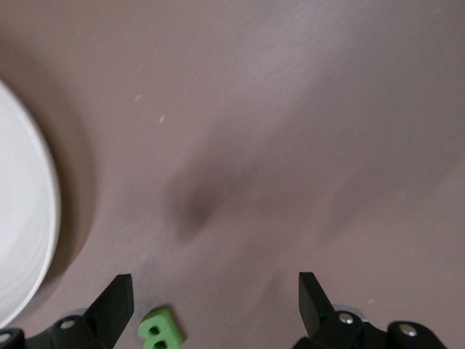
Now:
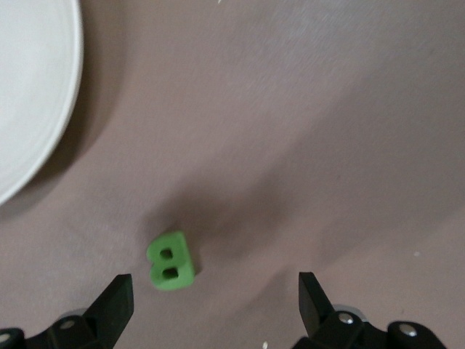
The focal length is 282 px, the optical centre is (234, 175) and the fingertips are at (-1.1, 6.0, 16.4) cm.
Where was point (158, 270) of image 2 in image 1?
[149, 344]
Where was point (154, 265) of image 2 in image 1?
[146, 341]
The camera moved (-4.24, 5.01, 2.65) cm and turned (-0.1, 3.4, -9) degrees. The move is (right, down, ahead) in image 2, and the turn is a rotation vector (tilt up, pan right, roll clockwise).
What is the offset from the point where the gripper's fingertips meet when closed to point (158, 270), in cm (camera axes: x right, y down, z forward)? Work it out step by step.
In image 1: (149, 344)
Lens distortion: small
Without the rotation = (149, 344) rotated by (0.1, -3.4, 9) degrees = (104, 330)
Disparity in y = 330 - 270 = 60 px
Pixels from centre = 330 - 175 = 155 px
Depth = (focal length * move down - pixels from centre * move ahead) / disparity = (282 * 5.01 - 155 * 2.65) / 60 = (1412.82 - 410.75) / 60 = 1002.07 / 60 = 16.7 cm
Right of the camera = (x - centre x) * depth / focal length = (158 - 234) * 16.7 / 282 = -4.5 cm
Down from the camera = (y - centre y) * depth / focal length = (270 - 175) * 16.7 / 282 = 5.6 cm
From the fingertips = (right, down, depth) - fingertips = (-4.5, 5.6, 16.7) - (-1.1, 6.0, 16.4) = (-3.4, -0.4, 0.3) cm
Would closing now pinch that exact spot? maybe
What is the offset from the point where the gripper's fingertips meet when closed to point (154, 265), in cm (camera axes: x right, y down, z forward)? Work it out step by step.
In image 1: (146, 341)
Lens distortion: small
Without the rotation = (146, 341) rotated by (0.1, -3.4, 9) degrees = (102, 327)
Disparity in y = 327 - 265 = 62 px
Pixels from centre = 327 - 175 = 152 px
Depth = (focal length * move down - pixels from centre * move ahead) / disparity = (282 * 5.01 - 152 * 2.65) / 62 = (1412.82 - 402.8) / 62 = 1010.02 / 62 = 16.3 cm
Right of the camera = (x - centre x) * depth / focal length = (154 - 234) * 16.3 / 282 = -4.6 cm
Down from the camera = (y - centre y) * depth / focal length = (265 - 175) * 16.3 / 282 = 5.2 cm
From the fingertips = (right, down, depth) - fingertips = (-4.6, 5.2, 16.3) - (-1.1, 6.0, 16.4) = (-3.5, -0.8, -0.1) cm
Would closing now pinch that exact spot? maybe
